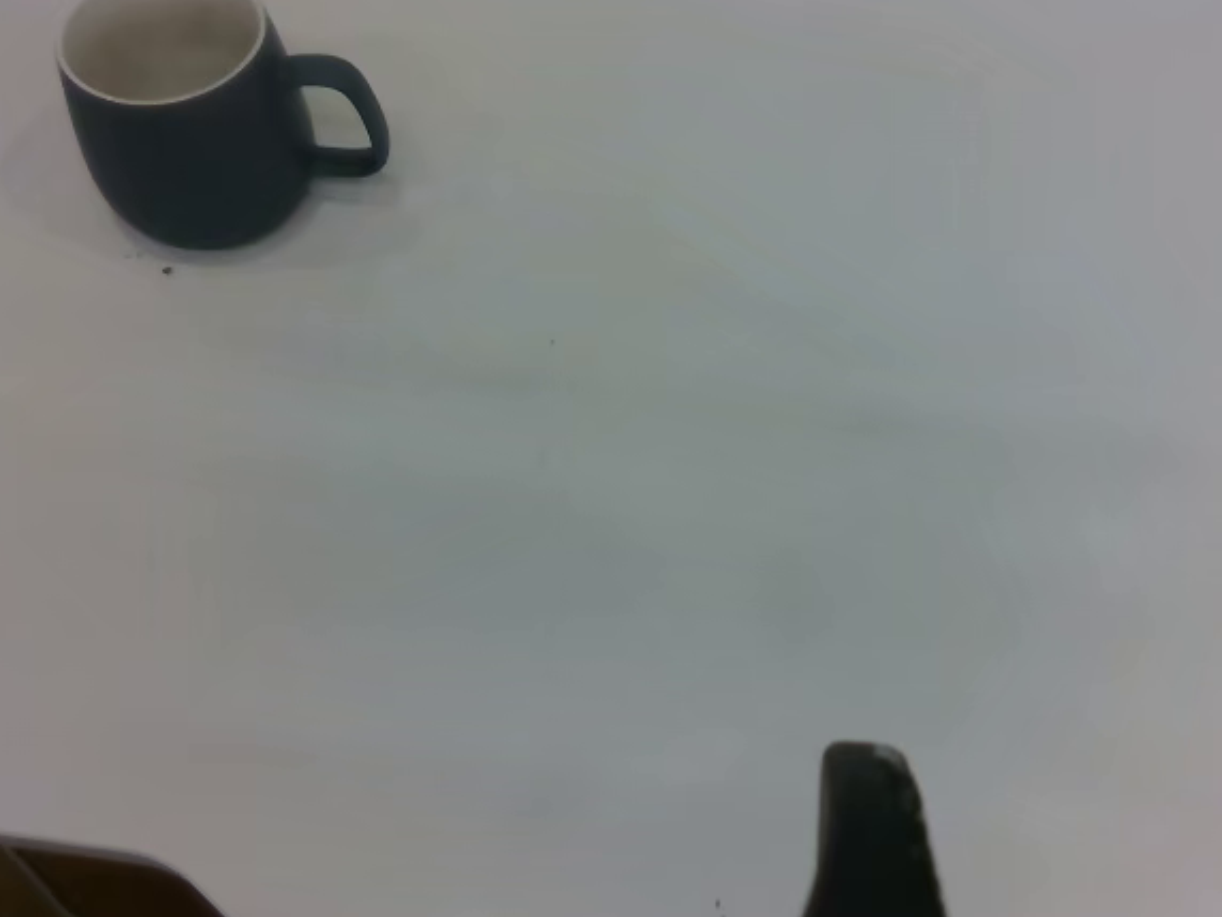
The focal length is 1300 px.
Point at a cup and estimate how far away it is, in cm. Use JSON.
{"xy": [193, 107], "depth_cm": 50.0}
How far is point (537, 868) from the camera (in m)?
0.457
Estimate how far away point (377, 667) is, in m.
0.490
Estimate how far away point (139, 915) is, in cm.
44.6
